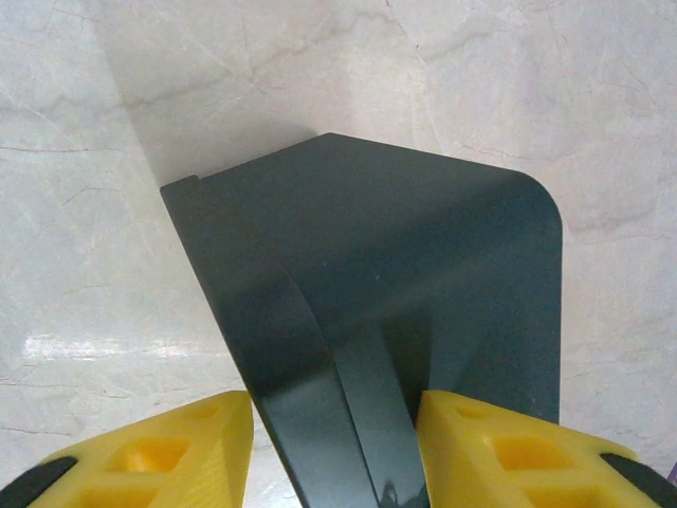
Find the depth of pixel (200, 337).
It's about 20.1 centimetres away.
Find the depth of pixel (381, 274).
It's about 7.7 centimetres away.
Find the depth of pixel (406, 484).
It's about 9.8 centimetres away.
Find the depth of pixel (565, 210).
It's about 27.6 centimetres away.
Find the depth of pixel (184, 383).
It's about 20.7 centimetres away.
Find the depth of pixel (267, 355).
It's about 7.2 centimetres away.
